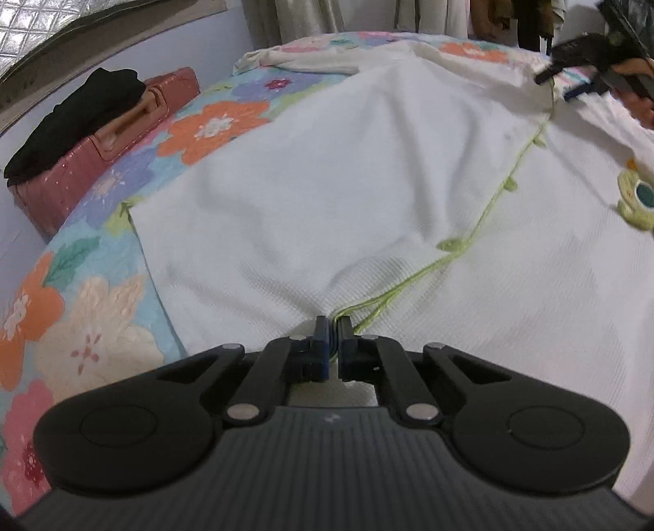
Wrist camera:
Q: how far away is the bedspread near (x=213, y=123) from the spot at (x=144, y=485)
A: 47.5 cm
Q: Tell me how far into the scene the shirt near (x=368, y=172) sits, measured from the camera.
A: 26.6 cm
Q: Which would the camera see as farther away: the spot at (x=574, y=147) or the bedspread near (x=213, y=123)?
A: The bedspread near (x=213, y=123)
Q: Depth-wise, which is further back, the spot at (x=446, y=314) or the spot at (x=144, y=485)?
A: The spot at (x=446, y=314)
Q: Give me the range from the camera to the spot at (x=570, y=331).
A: 14.7 cm
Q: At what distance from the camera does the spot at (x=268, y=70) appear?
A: 55.8 cm
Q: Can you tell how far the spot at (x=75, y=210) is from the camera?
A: 32.9 cm
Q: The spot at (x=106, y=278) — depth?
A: 23.5 cm
